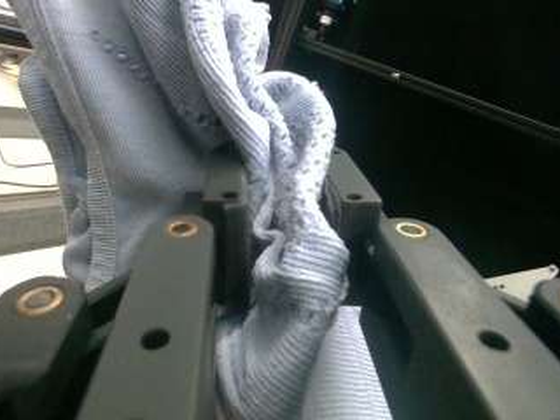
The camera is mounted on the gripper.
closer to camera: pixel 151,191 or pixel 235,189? pixel 235,189
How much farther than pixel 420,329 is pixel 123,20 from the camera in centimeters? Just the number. 4.2
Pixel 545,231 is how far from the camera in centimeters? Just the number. 117.7
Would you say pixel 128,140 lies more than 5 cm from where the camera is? Yes
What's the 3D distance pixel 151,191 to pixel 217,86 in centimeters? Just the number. 3.7
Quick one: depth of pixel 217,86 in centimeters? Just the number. 9.6
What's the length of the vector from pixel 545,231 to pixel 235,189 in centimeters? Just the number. 134.4
